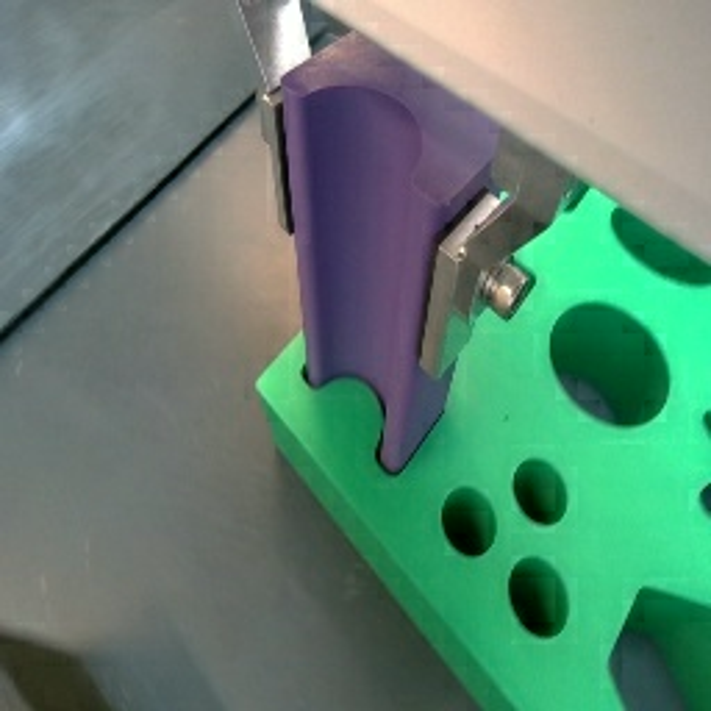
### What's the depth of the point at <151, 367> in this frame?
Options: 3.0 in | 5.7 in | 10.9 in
10.9 in

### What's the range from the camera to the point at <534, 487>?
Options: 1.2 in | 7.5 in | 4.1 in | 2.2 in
7.5 in

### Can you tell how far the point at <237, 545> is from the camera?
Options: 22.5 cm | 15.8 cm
22.5 cm

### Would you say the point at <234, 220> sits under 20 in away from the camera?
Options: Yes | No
Yes

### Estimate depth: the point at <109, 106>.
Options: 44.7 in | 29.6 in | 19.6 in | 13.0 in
13.0 in

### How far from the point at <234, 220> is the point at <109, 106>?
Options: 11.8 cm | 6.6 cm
11.8 cm

